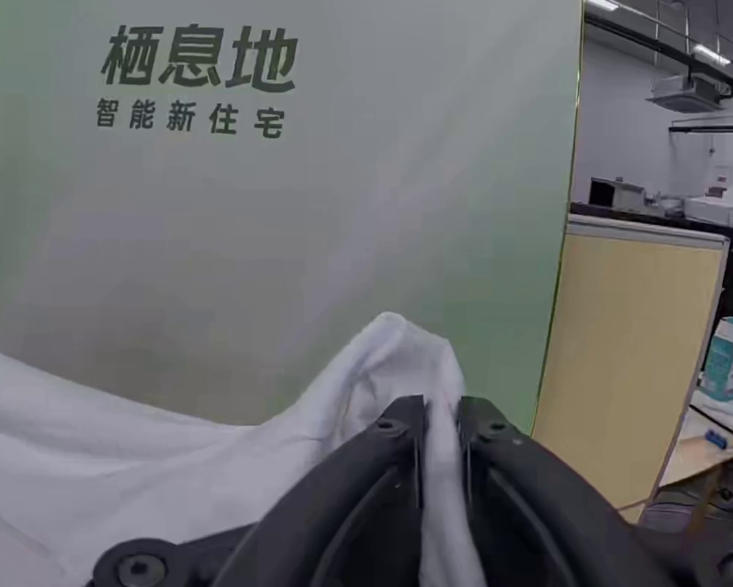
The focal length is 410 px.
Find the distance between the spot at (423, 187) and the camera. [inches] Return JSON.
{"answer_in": 21.3}

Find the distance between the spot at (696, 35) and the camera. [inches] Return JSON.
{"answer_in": 158.5}

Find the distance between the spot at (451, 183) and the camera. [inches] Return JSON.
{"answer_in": 21.3}

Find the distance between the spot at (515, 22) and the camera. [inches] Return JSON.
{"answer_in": 19.0}

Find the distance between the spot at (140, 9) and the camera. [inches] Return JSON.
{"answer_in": 18.4}

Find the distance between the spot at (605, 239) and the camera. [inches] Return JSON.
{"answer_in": 23.5}

